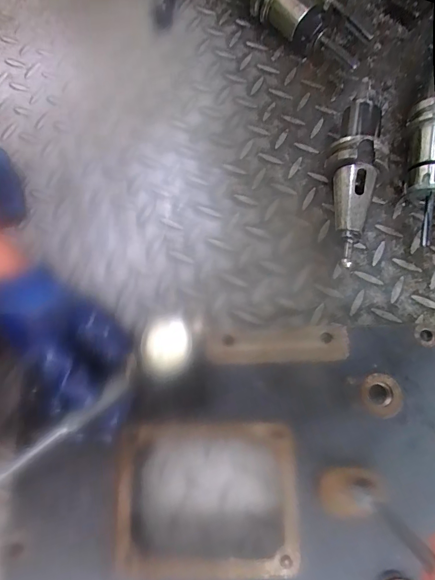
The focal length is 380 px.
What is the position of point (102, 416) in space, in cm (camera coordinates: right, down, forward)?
(-9.8, 10.8, 33.2)

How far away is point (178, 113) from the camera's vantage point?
0.45 m

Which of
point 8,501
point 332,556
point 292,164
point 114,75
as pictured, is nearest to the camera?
point 332,556

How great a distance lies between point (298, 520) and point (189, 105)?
443mm

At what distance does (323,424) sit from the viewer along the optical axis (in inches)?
13.14

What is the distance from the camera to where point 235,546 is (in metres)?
0.32

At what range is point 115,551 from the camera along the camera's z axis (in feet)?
1.05

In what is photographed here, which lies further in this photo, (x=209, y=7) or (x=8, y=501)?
(x=209, y=7)

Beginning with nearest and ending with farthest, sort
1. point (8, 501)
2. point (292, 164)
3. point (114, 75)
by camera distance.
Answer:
point (8, 501) < point (292, 164) < point (114, 75)

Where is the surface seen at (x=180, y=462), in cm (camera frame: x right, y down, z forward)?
(-3.2, 14.9, 33.8)

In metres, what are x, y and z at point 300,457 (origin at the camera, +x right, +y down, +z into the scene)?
(0.070, 0.141, 0.331)

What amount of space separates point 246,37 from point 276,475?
0.50 metres

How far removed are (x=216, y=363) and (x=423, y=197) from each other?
0.879 ft

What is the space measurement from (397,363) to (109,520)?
280 millimetres

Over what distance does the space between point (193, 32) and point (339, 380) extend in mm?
462

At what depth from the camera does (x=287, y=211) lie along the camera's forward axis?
40.9 centimetres

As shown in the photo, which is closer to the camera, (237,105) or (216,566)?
(216,566)

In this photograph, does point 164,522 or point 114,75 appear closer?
point 164,522

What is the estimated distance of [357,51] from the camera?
460 mm

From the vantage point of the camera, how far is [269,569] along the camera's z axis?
30.8cm

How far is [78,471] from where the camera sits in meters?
0.34

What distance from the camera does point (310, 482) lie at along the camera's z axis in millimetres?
325

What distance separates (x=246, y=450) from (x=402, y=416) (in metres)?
0.14
